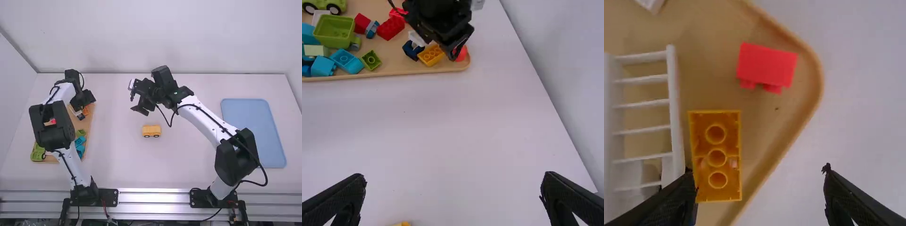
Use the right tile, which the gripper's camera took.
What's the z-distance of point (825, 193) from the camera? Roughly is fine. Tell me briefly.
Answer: Along the camera's viewing axis, point (825, 193) is 9 cm out.
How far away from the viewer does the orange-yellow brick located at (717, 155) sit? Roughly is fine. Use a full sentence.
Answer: Relative to the camera, the orange-yellow brick located at (717, 155) sits at a depth of 12 cm.
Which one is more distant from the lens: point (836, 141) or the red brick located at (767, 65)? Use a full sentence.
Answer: For point (836, 141) versus the red brick located at (767, 65), the deeper object is point (836, 141).
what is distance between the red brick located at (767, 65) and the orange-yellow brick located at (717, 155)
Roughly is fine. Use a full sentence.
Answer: Measured point to point, the red brick located at (767, 65) and the orange-yellow brick located at (717, 155) are 7 cm apart.
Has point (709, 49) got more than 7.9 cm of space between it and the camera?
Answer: Yes.
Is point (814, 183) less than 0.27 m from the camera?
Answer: Yes.
